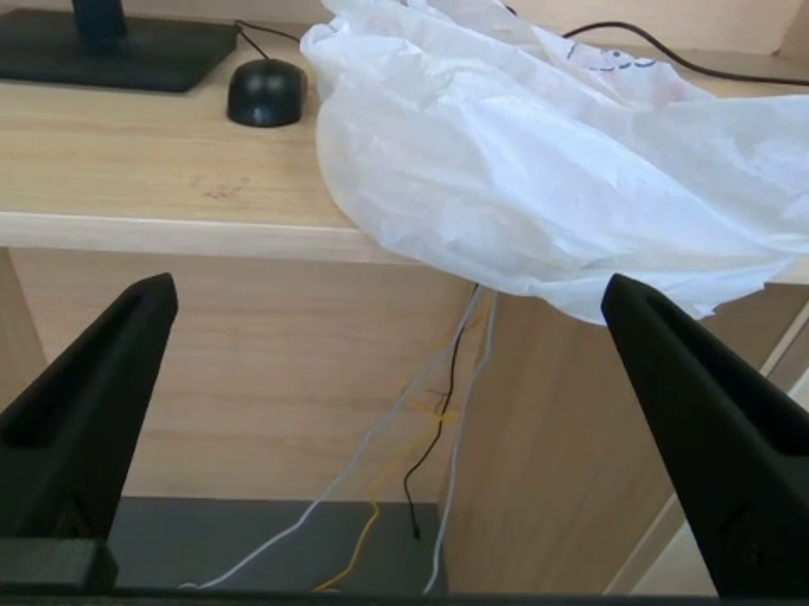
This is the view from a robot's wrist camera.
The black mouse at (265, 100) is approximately 2.0 inches in width.
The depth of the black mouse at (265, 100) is 13.9 inches.
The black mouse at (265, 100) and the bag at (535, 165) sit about 8.4 inches from each other.
